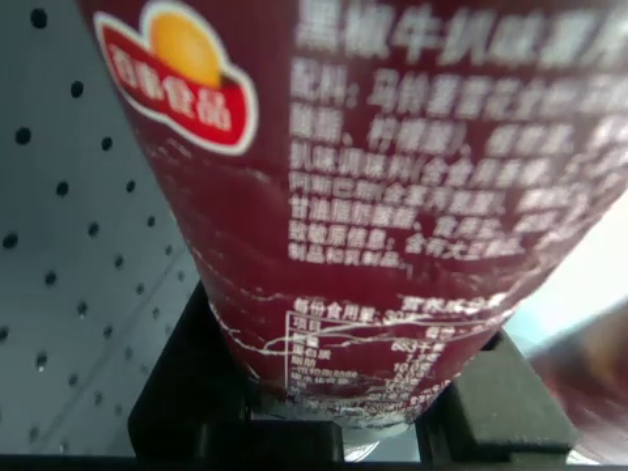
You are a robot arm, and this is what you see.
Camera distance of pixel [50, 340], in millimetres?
162 mm

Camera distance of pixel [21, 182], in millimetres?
132 mm

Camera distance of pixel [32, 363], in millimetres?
157 mm

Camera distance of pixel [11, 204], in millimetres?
131 mm

